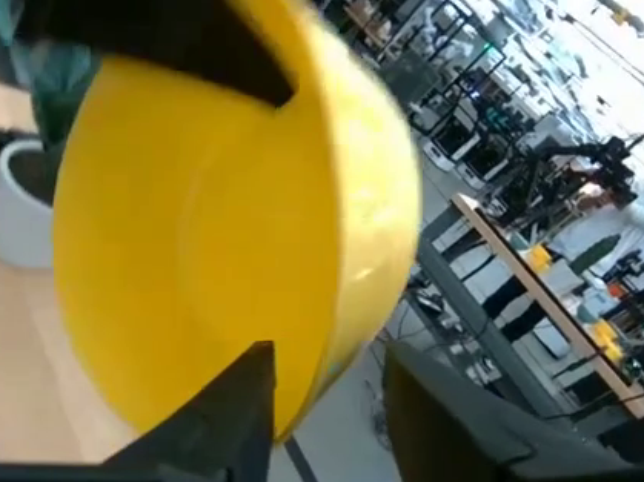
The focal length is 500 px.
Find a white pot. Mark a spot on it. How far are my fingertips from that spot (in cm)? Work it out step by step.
Where the fingertips would meet: pixel (326, 362), depth ≈ 10.9 cm
White pot: pixel (14, 218), depth ≈ 38.8 cm
Forward = object depth − fingertip depth = 38.8 − 10.9 = 27.9 cm
Right of the fingertips ≈ -21.8 cm
Down from the fingertips ≈ -6.6 cm
Total distance = √(forward² + right² + down²) = √(27.9² + (-21.8)² + (-6.6)²) = 36.0 cm
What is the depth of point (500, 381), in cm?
232.3
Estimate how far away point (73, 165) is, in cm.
16.7
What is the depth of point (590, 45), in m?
3.27
